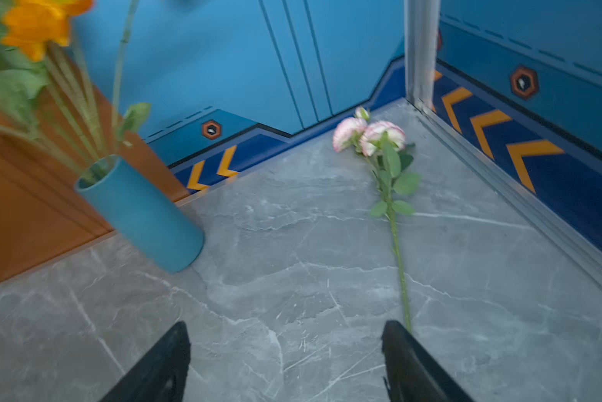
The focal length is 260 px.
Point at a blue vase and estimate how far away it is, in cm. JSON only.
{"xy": [123, 197], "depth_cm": 37.6}
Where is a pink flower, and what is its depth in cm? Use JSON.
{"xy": [377, 128], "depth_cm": 45.6}
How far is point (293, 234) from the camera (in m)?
0.458
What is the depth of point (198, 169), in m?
0.622
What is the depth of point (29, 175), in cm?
53.8
